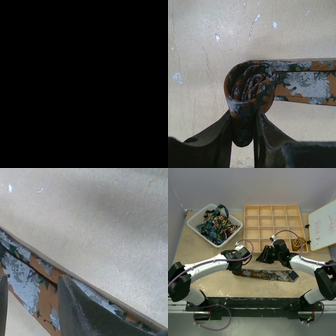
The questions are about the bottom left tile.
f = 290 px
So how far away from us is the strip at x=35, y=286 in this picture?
~24.4 cm
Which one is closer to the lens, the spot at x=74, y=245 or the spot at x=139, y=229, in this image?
the spot at x=139, y=229
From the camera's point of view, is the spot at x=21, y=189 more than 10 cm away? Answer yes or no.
yes
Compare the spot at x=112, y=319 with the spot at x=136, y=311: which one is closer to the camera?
the spot at x=112, y=319
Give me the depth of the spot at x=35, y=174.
~22.4 cm
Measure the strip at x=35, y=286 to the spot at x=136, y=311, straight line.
~8.7 cm
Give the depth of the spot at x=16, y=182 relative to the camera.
~23.8 cm
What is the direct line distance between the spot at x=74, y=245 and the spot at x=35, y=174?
~6.4 cm
